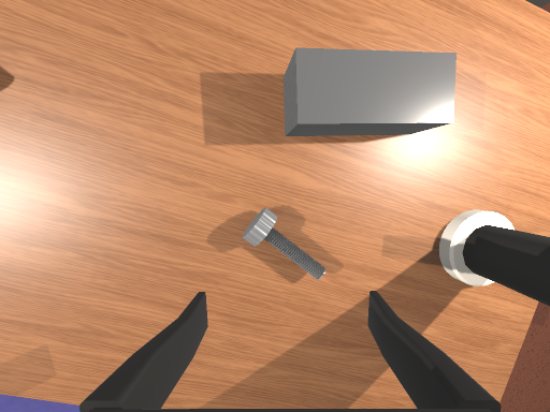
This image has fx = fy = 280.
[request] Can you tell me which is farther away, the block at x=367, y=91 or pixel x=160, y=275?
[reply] Pixel x=160, y=275.
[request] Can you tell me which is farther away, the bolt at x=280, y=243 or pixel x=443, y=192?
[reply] Pixel x=443, y=192.
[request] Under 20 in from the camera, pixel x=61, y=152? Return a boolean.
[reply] True
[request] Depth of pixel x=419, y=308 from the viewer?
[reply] Approx. 338 mm.
